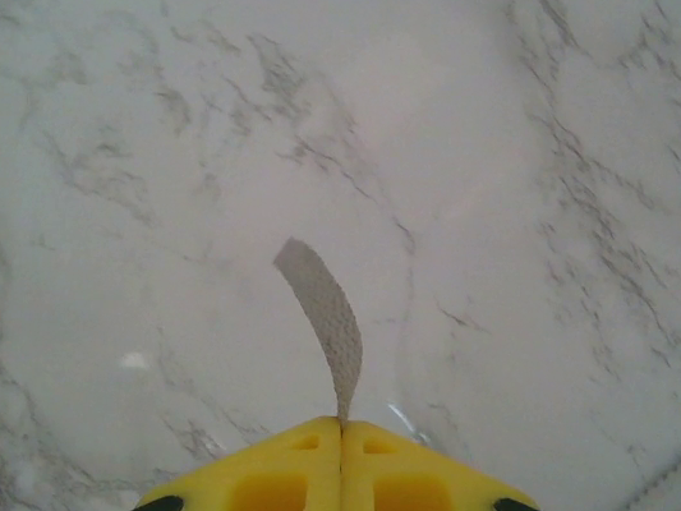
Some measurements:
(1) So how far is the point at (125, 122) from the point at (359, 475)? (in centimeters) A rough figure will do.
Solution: Around 24 cm, point to point.
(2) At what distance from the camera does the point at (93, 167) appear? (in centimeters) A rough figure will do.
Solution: Maybe 26 cm.
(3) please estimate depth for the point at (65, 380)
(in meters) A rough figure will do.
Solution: I'd estimate 0.26 m.
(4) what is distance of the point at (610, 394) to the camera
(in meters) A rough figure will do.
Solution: It's roughly 0.21 m from the lens.
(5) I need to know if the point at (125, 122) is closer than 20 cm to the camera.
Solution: No.
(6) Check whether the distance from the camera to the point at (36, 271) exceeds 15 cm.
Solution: Yes.
